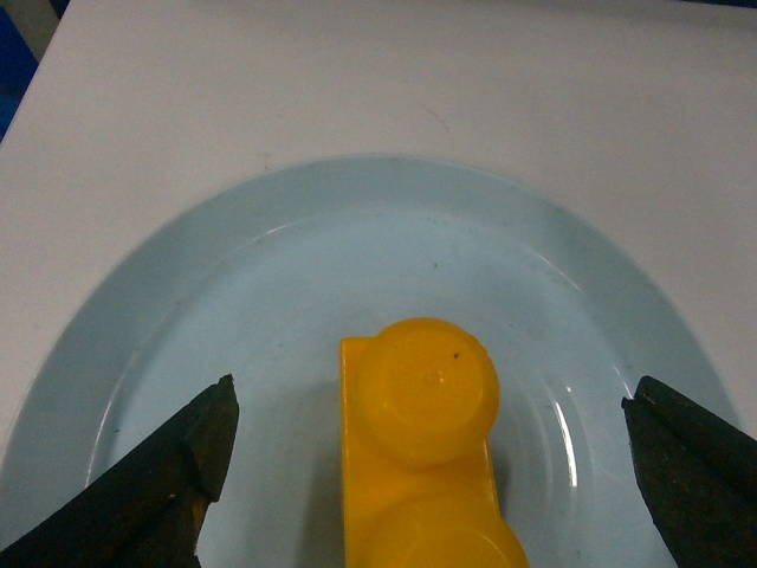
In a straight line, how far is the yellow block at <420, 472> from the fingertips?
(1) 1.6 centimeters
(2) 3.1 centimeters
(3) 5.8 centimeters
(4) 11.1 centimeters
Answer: 1
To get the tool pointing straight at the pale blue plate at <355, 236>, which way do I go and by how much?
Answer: Left 1.9 centimeters, up 0.7 centimeters
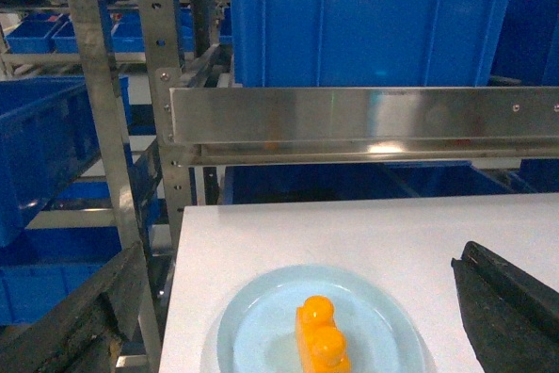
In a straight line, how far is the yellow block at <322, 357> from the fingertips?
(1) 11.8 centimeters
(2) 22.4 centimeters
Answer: 2
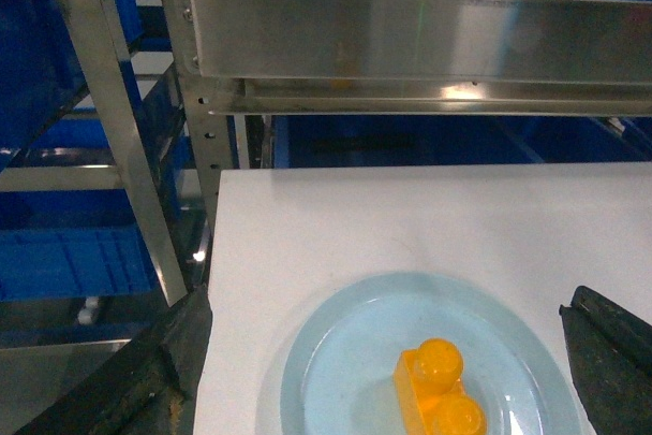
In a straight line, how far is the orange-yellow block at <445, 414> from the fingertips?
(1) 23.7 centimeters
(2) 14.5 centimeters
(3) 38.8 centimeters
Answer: 2
